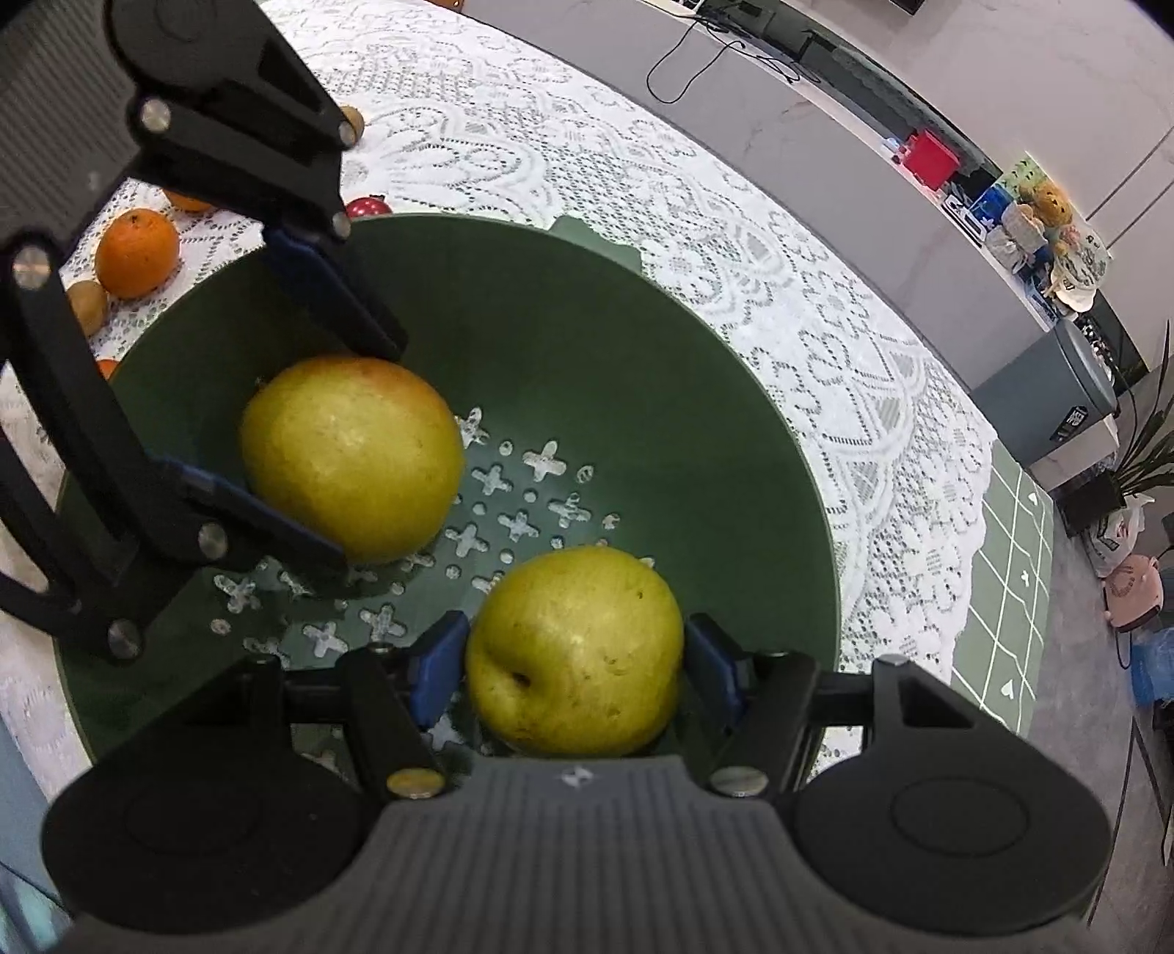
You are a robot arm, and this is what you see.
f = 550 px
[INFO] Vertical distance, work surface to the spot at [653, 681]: 2.8 in
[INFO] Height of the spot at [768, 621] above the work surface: 2.4 in
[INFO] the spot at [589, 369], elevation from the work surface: 1.9 in
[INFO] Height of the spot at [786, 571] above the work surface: 2.7 in
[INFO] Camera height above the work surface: 7.4 in
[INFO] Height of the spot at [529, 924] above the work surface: 5.6 in
